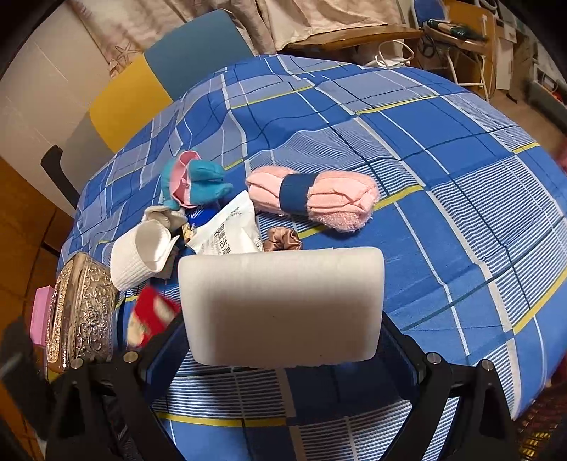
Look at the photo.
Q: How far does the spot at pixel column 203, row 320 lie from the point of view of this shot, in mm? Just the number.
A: 91
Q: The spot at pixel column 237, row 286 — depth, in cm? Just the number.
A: 8.9
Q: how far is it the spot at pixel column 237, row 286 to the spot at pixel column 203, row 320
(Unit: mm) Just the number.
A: 24
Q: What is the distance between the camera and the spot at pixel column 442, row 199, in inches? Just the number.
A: 6.1
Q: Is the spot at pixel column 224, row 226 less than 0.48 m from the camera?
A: Yes
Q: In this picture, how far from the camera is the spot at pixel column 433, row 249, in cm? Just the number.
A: 14.2
